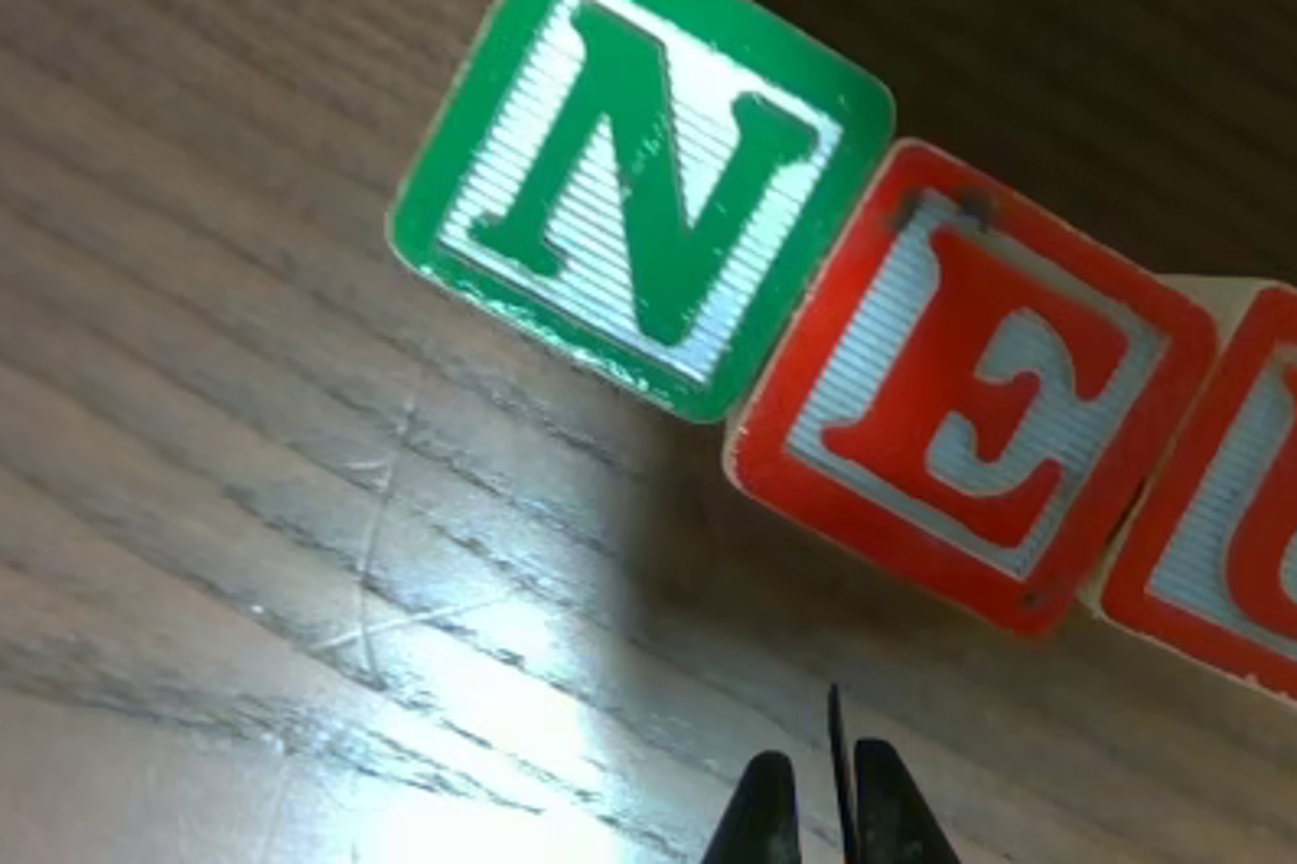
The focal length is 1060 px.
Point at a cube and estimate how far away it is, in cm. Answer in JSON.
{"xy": [656, 138], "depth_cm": 7.8}
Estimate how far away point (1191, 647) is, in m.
0.086
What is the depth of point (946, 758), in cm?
12.0
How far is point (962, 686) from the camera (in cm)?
11.8
